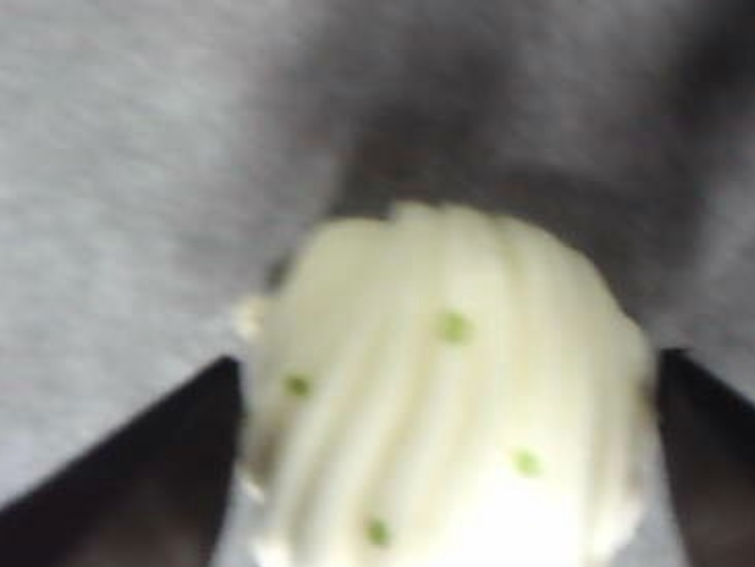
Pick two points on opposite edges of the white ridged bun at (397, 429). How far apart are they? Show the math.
Physical size ~ 4.9 cm
Endpoints: (243, 425), (657, 437)
Apparent size = sqrt((657 - 243)**2 + (437 - 425)**2) = 414 px
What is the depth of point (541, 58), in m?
0.117
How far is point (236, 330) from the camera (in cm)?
13.4
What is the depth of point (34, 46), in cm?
12.5
